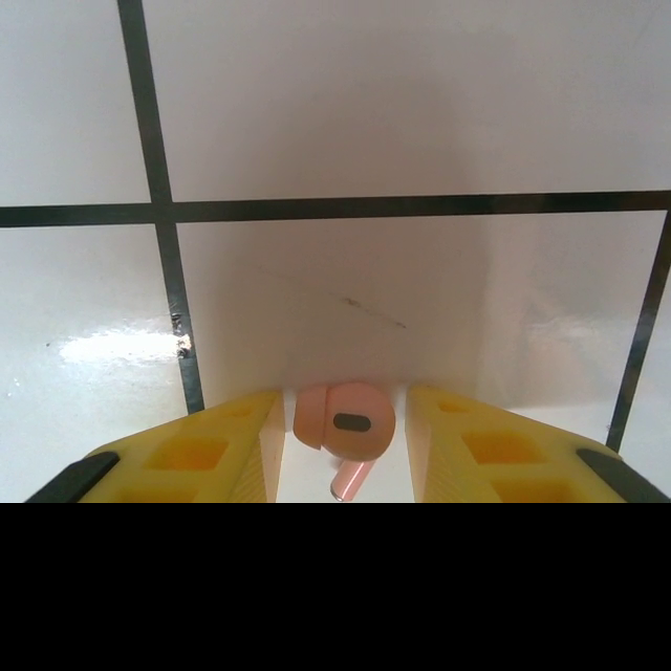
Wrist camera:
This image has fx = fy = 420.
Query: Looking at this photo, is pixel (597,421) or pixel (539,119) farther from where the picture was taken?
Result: pixel (597,421)
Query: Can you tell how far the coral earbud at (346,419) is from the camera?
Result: 85 mm
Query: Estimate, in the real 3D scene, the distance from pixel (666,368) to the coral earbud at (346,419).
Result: 75 mm
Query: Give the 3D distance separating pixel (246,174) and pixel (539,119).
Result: 54 mm
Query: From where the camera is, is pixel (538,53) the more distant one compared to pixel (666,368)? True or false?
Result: false
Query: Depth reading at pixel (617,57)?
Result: 71 mm
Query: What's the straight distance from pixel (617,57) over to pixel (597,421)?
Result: 81 mm
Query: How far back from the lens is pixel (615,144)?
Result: 76 mm
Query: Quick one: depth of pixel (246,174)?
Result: 75 mm
